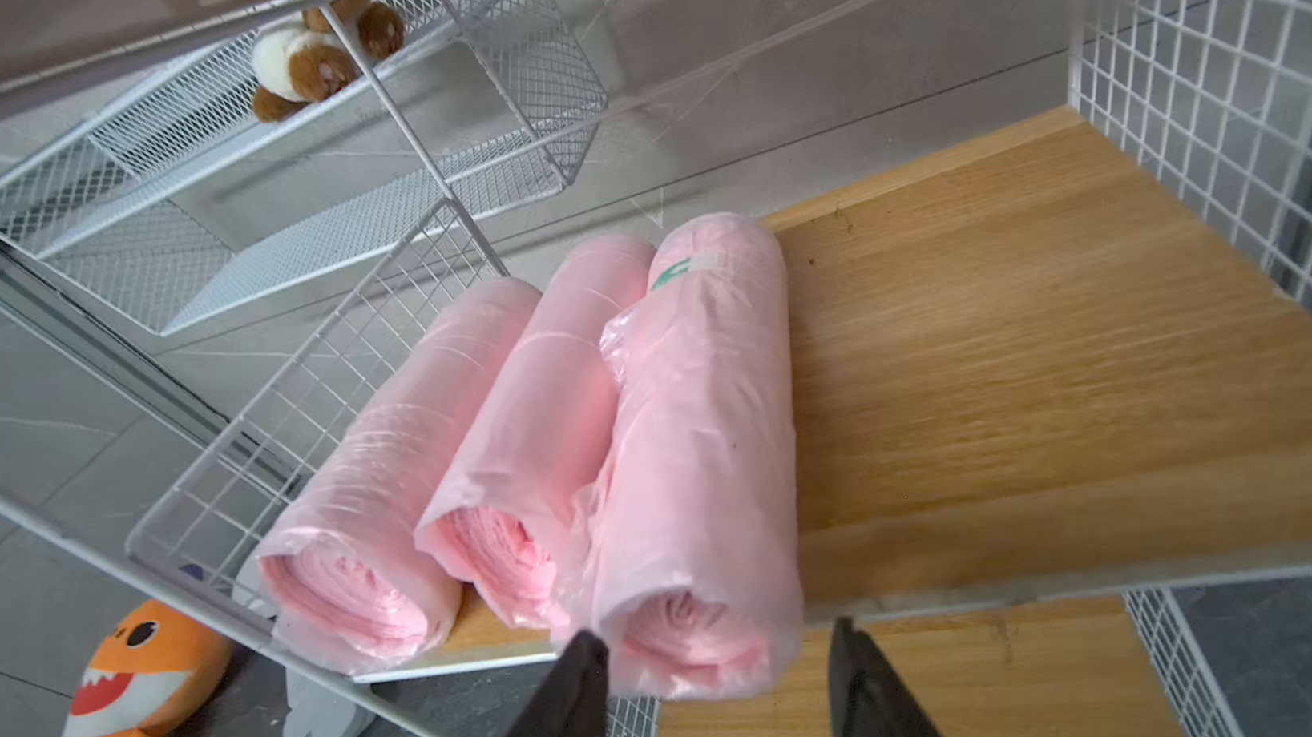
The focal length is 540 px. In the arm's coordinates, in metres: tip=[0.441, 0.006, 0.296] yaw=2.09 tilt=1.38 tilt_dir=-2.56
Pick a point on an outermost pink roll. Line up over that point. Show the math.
Outermost pink roll: pixel (700, 399)
Going straight down, the gripper lands at: (752, 685)
Error right in the image ≈ -0.003 m
Error up in the image ≈ 0.050 m
Image right, in the arm's axes = (cos(yaw), sin(yaw)) = (cos(2.09), sin(2.09)) = (-0.496, 0.868)
Image up, in the arm's axes = (-sin(yaw), cos(yaw)) = (-0.868, -0.496)
Move = error right × image right + error up × image up = -0.003 × (-0.496, 0.868) + 0.050 × (-0.868, -0.496) = (-0.042, -0.027) m
New position = tip + move = (0.441, 0.006) + (-0.042, -0.027) = (0.399, -0.021) m
Length of the move = √((-0.042)² + (-0.027)²) = 0.050 m
Lined up to begin with (within 0.02 m)? 0.050 ≥ 0.02, so no
